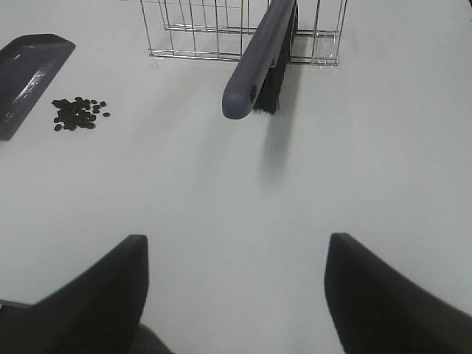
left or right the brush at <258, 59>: Right.
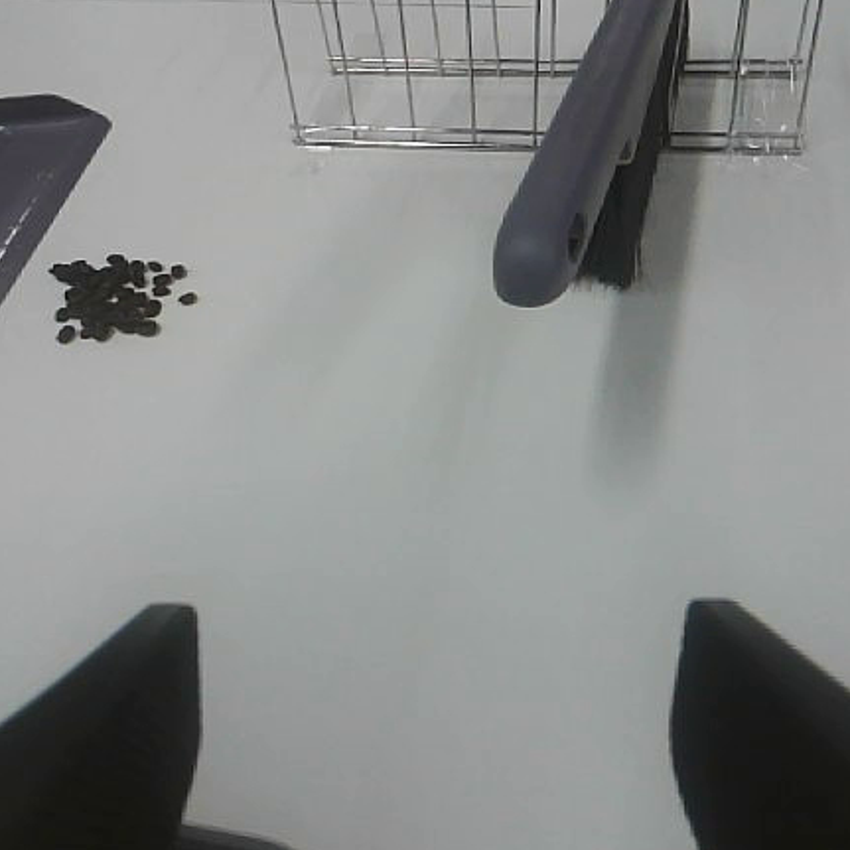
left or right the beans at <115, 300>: Left.
